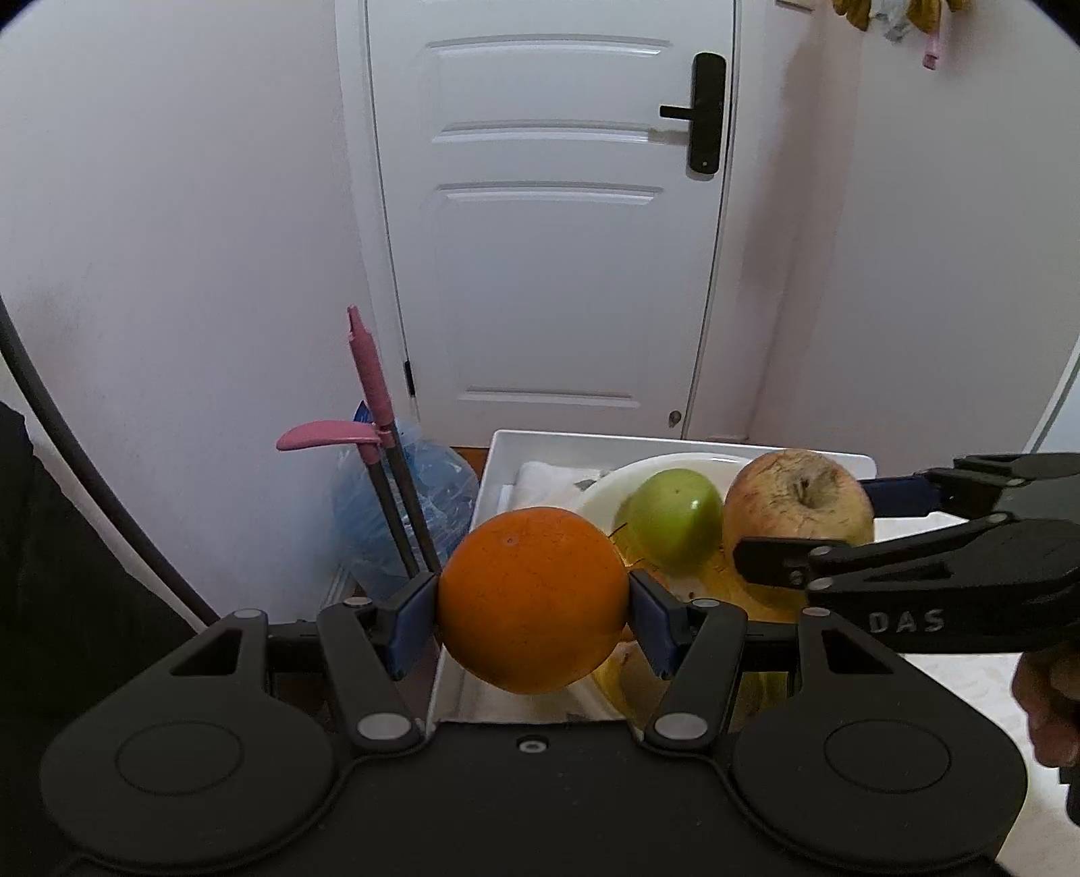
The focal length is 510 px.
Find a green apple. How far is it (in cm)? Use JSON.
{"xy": [673, 516], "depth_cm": 25.0}
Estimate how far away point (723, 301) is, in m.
1.101
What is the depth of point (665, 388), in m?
1.302
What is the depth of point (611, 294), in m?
1.131
